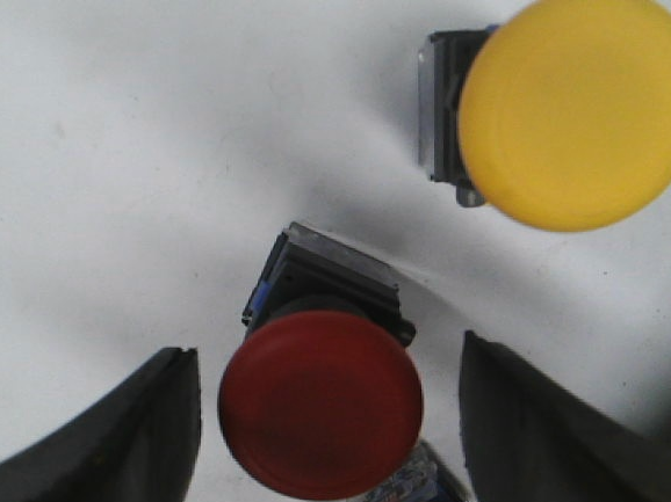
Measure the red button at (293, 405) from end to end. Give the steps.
Actual span ≈ 3.7 cm
Opposite edges: (219, 405), (421, 405)
Apparent span = 421 - 219 = 202 px
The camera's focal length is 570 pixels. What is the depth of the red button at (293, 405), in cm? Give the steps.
Depth = focal length × actual span / apparent span = 570 × 3.7 / 202 = 10.4 cm
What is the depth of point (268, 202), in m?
0.171
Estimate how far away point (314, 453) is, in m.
0.106
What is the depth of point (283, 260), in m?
0.142
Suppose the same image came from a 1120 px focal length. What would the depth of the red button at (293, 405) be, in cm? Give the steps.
Depth = focal length × actual span / apparent span = 1120 × 3.7 / 202 = 20.5 cm
